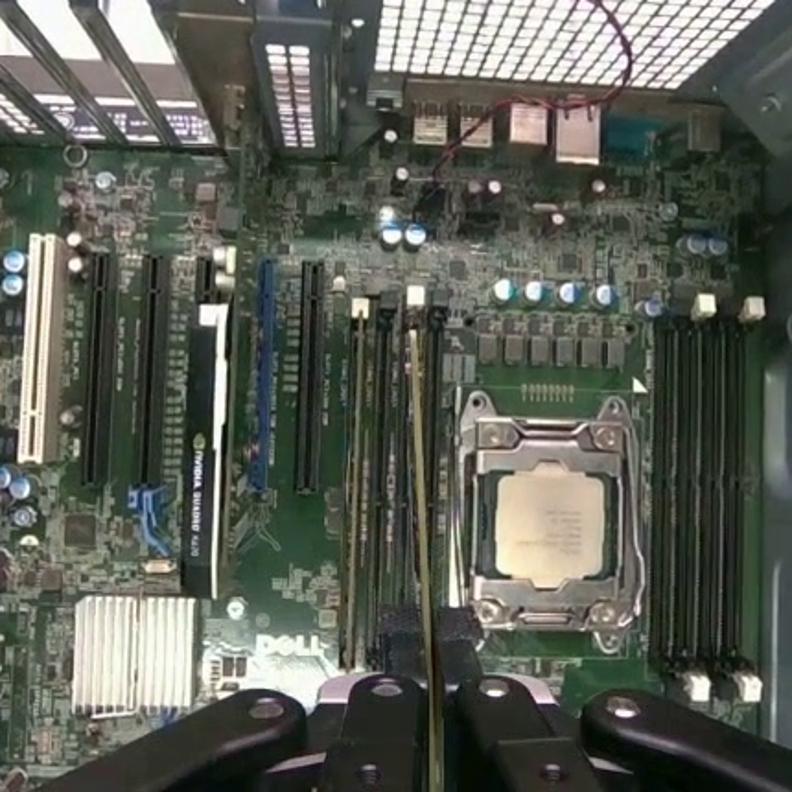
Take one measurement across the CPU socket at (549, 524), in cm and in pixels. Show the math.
Real size ≈ 8.2 cm
Opposite edges: (546, 628), (554, 418)
Size in the image = sqrt((554 - 546)^2 + (628 - 418)^2) = 210 px
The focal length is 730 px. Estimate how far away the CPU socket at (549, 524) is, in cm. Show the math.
Distance = focal length * real size / size in the image = 730 * 8.2 / 210 = 28.5 cm
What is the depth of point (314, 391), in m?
0.287
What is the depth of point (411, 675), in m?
0.132
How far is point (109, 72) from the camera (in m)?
0.223
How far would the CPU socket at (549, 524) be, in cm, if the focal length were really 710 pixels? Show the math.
Distance = focal length * real size / size in the image = 710 * 8.2 / 210 = 27.7 cm
